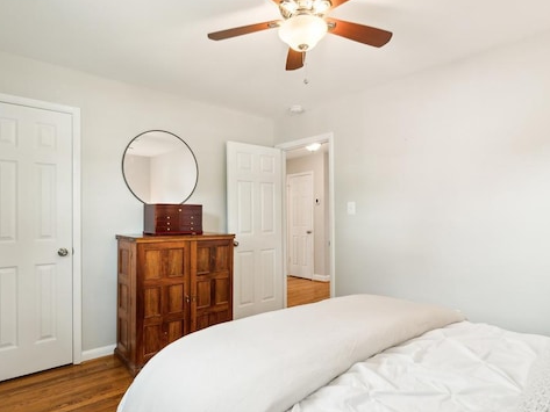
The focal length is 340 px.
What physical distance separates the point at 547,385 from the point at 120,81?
3.36m

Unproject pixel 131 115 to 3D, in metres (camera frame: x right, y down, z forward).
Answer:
(-1.28, -0.81, 3.08)

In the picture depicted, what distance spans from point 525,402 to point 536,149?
188 centimetres

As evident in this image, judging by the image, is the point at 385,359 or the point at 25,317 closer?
the point at 385,359

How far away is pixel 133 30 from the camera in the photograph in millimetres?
2196

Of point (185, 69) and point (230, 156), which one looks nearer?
point (185, 69)

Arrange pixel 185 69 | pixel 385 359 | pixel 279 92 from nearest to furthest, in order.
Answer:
pixel 385 359
pixel 185 69
pixel 279 92

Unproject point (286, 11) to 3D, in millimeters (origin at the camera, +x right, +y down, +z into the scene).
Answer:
(58, -938, 1653)

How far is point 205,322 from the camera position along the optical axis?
9.48ft

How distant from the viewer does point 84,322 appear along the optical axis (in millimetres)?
2787

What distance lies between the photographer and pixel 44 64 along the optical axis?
2660mm

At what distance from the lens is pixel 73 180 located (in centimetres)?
274

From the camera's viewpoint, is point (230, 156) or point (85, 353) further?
point (230, 156)

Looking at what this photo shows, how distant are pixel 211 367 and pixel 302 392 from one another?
32cm

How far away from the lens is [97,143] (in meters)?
2.89

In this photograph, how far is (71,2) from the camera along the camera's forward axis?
1917mm

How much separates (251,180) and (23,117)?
2009mm

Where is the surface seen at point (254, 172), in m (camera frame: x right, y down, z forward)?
(-0.23, -0.37, 3.75)

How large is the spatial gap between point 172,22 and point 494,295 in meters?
2.79

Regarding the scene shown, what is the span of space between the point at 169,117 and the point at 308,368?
2.85m

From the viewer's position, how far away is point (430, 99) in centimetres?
270

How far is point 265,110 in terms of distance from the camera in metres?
3.80

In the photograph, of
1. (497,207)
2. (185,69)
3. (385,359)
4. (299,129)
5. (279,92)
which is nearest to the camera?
(385,359)
